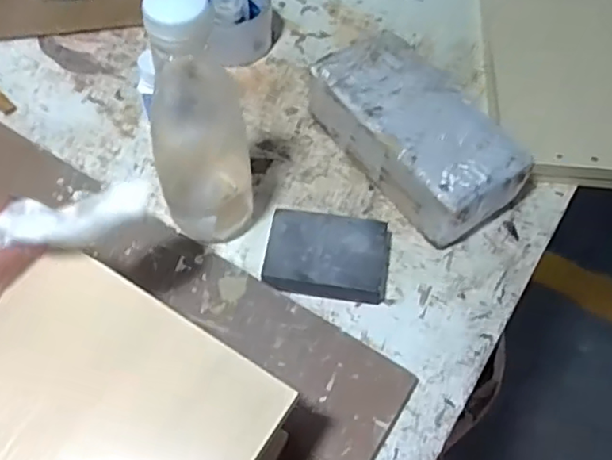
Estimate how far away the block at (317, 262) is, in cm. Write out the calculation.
Opposite edges: (266, 247), (389, 264)
True span ~ 10.4 cm
Span in the image = sqrt((389 - 266)**2 + (264 - 247)**2) = 124 px
Focal length ~ 610 px
Distance = focal length * true span / span in the image = 610 * 10.4 / 124 = 51.2 cm
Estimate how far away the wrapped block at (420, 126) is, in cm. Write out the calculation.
Opposite edges: (330, 53), (492, 215)
True span ~ 21.1 cm
Span in the image = sqrt((492 - 330)**2 + (215 - 53)**2) = 229 px
Distance = focal length * true span / span in the image = 610 * 21.1 / 229 = 56.2 cm
